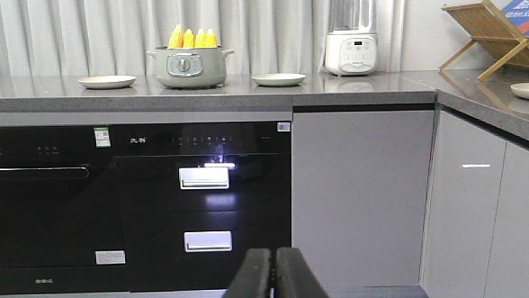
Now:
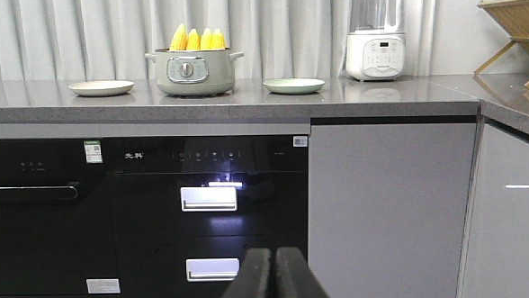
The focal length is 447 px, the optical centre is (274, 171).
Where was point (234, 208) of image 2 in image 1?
[226, 186]
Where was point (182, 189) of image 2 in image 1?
[180, 170]
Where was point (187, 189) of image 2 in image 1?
[185, 170]
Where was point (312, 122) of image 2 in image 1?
[294, 110]
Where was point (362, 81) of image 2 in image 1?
[339, 76]
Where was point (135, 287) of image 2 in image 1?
[139, 258]
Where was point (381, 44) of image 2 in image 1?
[355, 43]
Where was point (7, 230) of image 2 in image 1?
[25, 208]
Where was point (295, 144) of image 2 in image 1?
[279, 129]
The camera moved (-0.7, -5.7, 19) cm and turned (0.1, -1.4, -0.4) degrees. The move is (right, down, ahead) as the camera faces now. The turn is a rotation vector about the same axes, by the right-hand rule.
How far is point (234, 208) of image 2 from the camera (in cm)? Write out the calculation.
Same point in image 1: (226, 186)
Lens distortion: small
Without the rotation = (226, 186) rotated by (-0.1, 1.4, 0.4) degrees = (237, 186)
Disparity in y = 186 − 208 = -22 px
Pixels from centre = 186 − 171 = 15 px
Depth = (focal length × move down − pixels from centre × move ahead) ÷ disparity = (447 × (-5.7) − 15 × 19) ÷ (-22) = (-2547.9 − 285) ÷ (-22) = -2832.9 ÷ (-22) = 128.8 cm
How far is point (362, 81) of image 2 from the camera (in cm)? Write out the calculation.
Same point in image 1: (339, 76)
Lens distortion: small
Without the rotation = (339, 76) rotated by (-0.1, 1.4, 0.4) degrees = (351, 77)
Disparity in x = 351 − 362 = -11 px
Pixels from centre = 351 − 274 = 77 px
Depth = (focal length × move right − pixels from centre × move ahead) ÷ disparity = (447 × (-0.7) − 77 × 19) ÷ (-11) = (-312.9 − 1463) ÷ (-11) = -1775.9 ÷ (-11) = 161.4 cm
